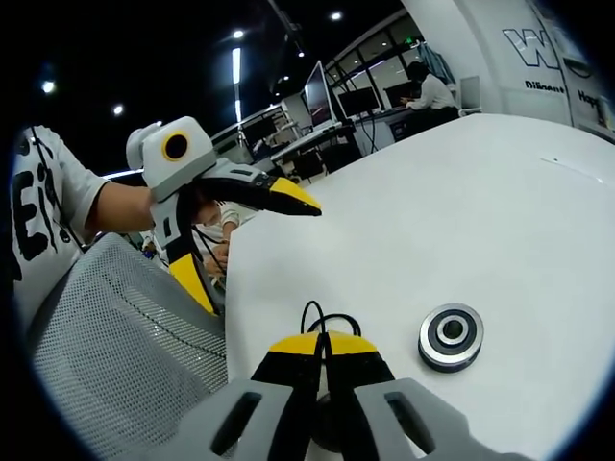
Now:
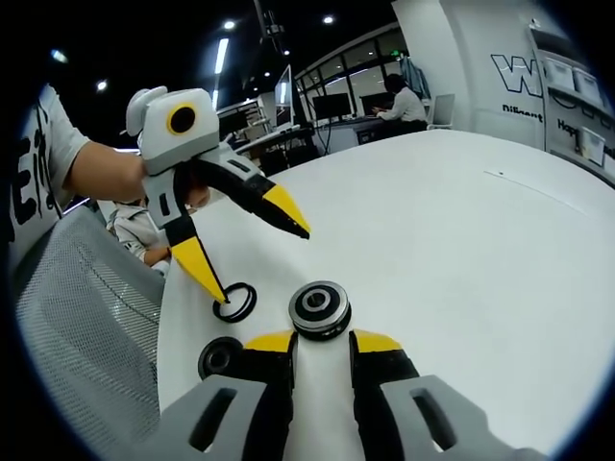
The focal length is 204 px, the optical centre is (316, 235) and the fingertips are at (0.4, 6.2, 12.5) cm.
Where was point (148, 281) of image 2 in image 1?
[193, 308]
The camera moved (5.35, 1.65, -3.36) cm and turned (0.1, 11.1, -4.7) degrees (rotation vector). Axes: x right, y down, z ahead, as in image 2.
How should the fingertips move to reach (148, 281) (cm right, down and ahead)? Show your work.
Match in image 1: (193, 308)
Lens distortion: too large to triangulate
Depth by eye ~ 21.8 cm
Right of the camera ~ -24.7 cm
Down from the camera ~ 6.8 cm
From the fingertips = (right, down, depth) - fingertips = (-24.7, 6.8, 21.8) - (0.4, 6.2, 12.5) = (-25.1, 0.6, 9.3) cm
If I closed now, would that point be between the fingertips? no
